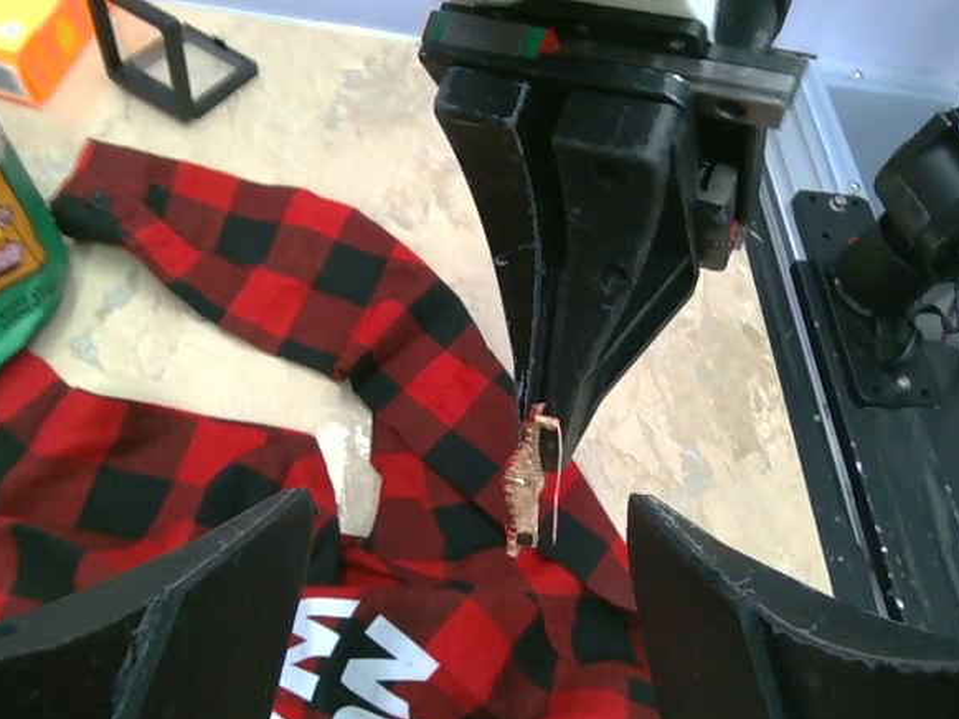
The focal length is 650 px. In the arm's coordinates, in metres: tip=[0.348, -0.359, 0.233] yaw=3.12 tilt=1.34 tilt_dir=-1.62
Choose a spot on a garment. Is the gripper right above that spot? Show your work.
Garment: pixel (453, 663)
Going straight down, the gripper lands at: (433, 618)
Error right in the picture ≈ 0.009 m
Error up in the picture ≈ -0.018 m
Picture right, in the arm's axes = (cos(yaw), sin(yaw)) = (cos(3.12), sin(3.12)) = (-1.000, 0.022)
Picture up, in the arm's axes = (-sin(yaw), cos(yaw)) = (-0.022, -1.000)
Move = error right × picture right + error up × picture up = 0.009 × (-1.000, 0.022) + (-0.018) × (-0.022, -1.000) = (-0.009, 0.018) m
Goal = tip + move = (0.348, -0.359) + (-0.009, 0.018) = (0.339, -0.341) m
Length of the move = √((-0.009)² + 0.018²) = 0.02012 m
Lined up (within 0.02 m)? 0.02012 ≥ 0.02, so no
